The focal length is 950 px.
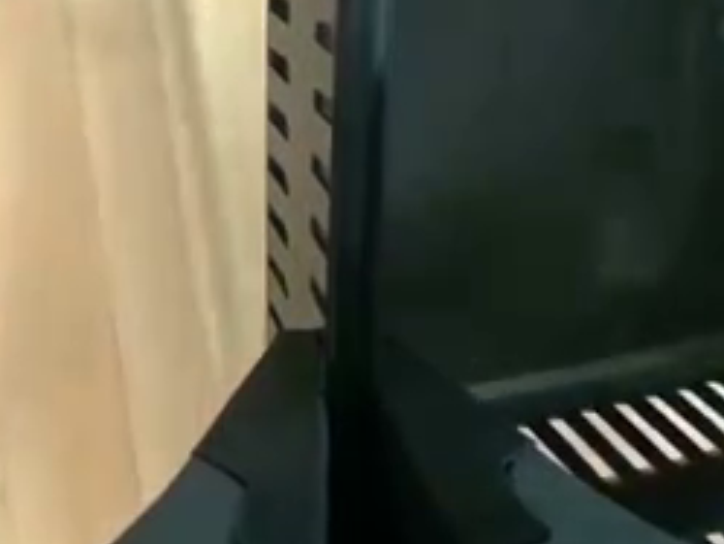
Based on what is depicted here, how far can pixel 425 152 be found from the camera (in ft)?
0.628

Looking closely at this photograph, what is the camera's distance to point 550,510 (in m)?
0.069

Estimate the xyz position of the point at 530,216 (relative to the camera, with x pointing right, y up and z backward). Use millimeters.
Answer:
(35, 12, -208)

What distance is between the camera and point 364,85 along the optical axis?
9.4cm

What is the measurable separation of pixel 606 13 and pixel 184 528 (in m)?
0.163

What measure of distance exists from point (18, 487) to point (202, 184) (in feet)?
0.421

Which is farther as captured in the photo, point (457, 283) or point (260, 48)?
point (260, 48)

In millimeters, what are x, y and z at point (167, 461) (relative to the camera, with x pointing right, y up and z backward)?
(-72, -69, -341)

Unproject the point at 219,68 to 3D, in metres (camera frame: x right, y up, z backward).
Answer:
(-0.056, 0.080, -0.364)

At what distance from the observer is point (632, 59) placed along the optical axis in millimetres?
204

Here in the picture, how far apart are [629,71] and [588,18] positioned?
16 mm

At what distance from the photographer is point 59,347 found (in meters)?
0.326

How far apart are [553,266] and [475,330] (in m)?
0.022

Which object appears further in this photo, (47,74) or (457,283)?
(47,74)

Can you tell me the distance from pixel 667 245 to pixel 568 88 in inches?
1.90

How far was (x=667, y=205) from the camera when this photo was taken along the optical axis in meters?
0.221

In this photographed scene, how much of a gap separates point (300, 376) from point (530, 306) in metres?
0.131

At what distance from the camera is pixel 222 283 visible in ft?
1.172

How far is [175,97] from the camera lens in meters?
0.355

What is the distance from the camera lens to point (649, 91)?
209mm
